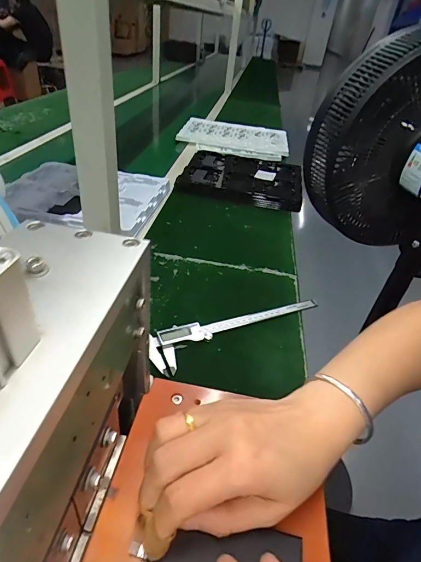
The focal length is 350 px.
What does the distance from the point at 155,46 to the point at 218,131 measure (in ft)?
3.979

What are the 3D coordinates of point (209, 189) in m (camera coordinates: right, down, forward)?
(-0.003, -0.220, 0.854)

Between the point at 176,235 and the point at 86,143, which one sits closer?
the point at 86,143

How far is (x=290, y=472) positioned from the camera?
0.657 ft

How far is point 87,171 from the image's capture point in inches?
17.89

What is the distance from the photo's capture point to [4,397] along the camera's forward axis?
12.4cm

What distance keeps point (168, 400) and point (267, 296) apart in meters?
0.341

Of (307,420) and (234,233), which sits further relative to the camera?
(234,233)

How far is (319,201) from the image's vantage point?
2.005ft

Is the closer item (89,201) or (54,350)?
(54,350)

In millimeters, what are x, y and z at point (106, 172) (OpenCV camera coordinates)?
(-134, -139, 453)

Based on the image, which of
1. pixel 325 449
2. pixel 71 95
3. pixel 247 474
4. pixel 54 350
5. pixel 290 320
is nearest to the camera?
pixel 54 350

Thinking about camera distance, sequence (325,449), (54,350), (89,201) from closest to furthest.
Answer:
(54,350)
(325,449)
(89,201)

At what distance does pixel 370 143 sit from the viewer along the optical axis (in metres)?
0.655

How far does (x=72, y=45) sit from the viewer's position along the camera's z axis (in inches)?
14.59

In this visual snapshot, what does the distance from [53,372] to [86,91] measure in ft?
1.200

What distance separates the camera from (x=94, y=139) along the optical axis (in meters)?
0.427

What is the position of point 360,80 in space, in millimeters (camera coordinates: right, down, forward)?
(215, -287, 505)

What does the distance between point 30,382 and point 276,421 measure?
0.149 m

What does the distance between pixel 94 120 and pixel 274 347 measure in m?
0.371

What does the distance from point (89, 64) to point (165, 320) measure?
324 millimetres

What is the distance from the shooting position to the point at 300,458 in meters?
0.208

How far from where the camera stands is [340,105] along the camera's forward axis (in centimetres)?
57.2
